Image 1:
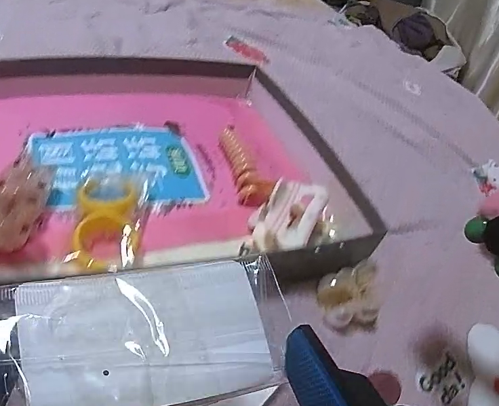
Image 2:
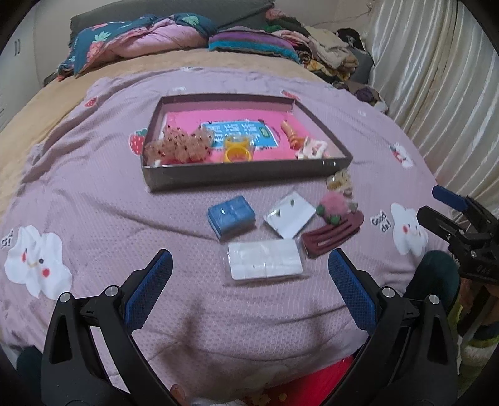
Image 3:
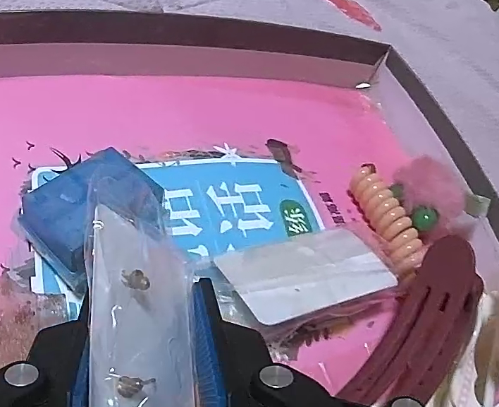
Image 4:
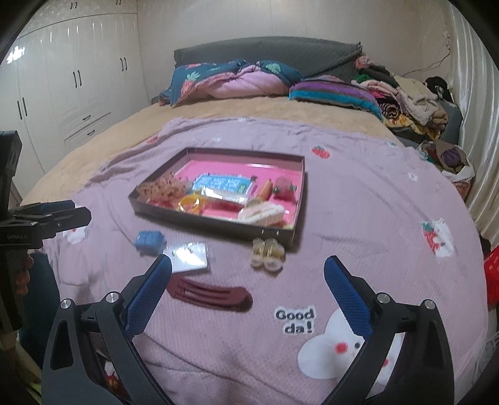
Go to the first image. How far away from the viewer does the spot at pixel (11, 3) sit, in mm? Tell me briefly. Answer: The depth is 440 mm.
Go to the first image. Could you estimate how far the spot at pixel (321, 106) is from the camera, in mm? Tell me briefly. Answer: 452 mm, roughly.
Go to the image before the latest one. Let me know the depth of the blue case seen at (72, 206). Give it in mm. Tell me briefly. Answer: Around 132 mm.
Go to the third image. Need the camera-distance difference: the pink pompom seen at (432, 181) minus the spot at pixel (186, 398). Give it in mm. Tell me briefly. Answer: About 108 mm further away.
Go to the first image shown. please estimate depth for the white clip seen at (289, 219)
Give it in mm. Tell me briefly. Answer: Roughly 268 mm from the viewpoint.
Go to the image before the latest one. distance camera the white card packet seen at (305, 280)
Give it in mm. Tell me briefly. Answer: I'd estimate 158 mm.
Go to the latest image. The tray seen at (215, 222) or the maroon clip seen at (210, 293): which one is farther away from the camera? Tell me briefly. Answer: My answer is the tray.
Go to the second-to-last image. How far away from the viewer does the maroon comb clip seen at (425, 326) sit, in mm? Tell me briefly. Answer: The camera is 154 mm from the maroon comb clip seen at (425, 326).
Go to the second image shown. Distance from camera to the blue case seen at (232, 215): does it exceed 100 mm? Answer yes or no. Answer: yes
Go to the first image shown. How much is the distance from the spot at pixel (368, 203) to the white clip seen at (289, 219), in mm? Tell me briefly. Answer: Just about 67 mm.
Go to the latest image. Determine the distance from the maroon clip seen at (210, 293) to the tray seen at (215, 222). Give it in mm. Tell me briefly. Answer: I'd say 99 mm.
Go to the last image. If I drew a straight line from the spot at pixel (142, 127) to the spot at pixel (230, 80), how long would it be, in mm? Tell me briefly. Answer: Somewhere around 712 mm.
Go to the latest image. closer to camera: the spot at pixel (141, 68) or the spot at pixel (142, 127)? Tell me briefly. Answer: I'd say the spot at pixel (142, 127).
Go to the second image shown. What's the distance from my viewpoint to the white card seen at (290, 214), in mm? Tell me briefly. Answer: The depth is 218 mm.
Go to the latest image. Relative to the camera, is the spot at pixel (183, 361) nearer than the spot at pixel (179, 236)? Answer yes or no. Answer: yes
